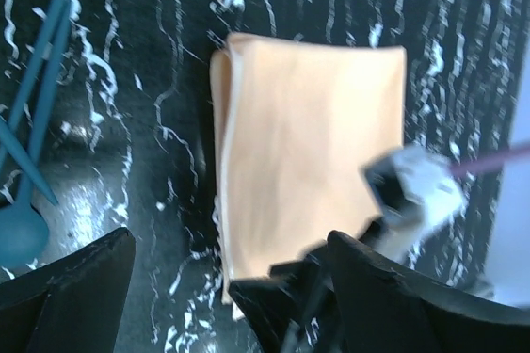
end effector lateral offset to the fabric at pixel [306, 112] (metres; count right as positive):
0.067
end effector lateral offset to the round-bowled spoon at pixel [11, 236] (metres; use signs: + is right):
-0.141
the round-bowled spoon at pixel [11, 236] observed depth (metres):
0.229
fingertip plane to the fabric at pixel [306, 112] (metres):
0.207
